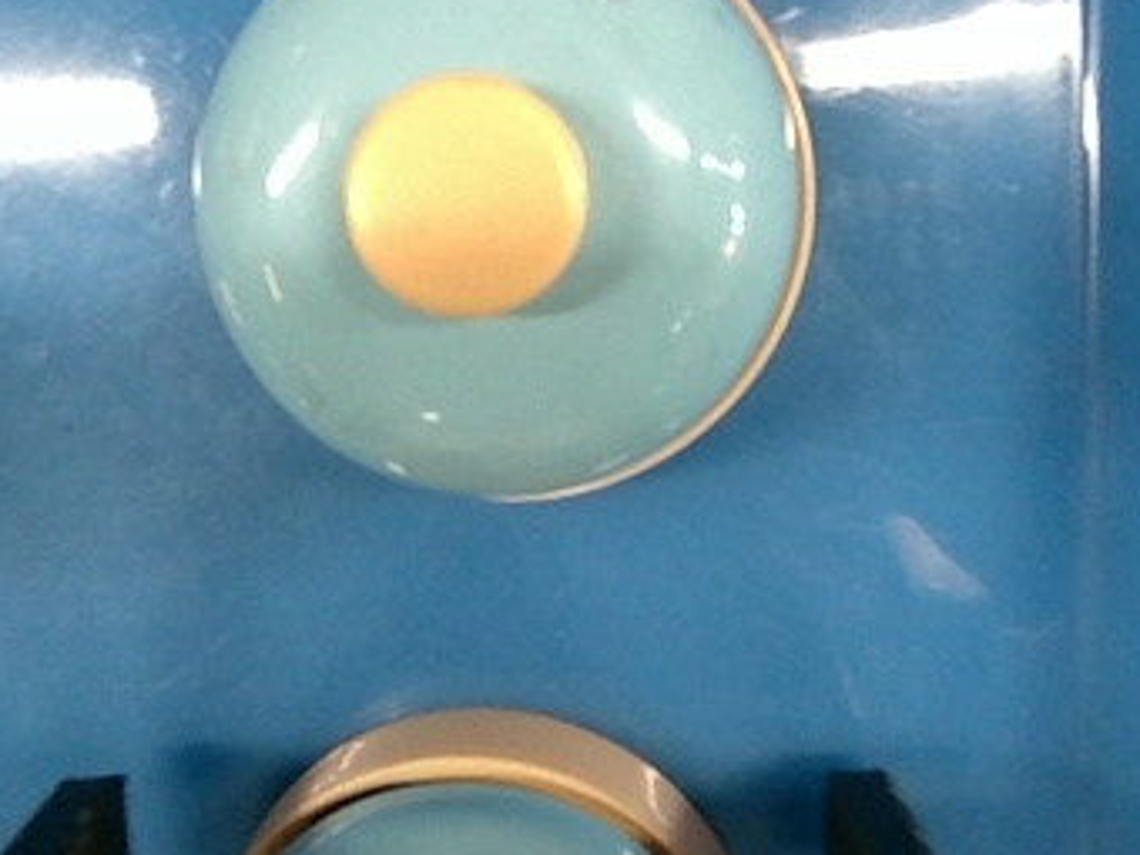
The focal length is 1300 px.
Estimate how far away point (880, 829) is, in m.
0.132
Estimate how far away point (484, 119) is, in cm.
10.4
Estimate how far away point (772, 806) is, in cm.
15.2
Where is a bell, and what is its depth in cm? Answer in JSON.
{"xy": [504, 189], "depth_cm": 10.4}
